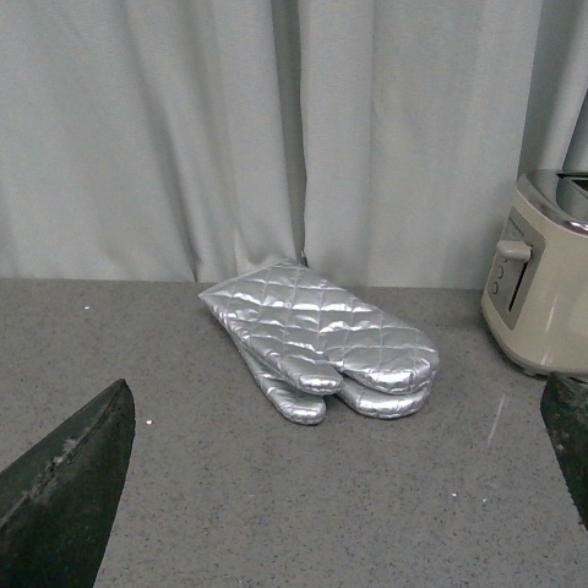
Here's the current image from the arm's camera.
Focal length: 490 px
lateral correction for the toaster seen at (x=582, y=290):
right
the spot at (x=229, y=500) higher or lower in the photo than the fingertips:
lower
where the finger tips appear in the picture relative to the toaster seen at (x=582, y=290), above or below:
below
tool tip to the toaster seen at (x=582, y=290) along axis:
0.32m
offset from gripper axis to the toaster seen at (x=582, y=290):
right: 0.27m and down: 0.15m
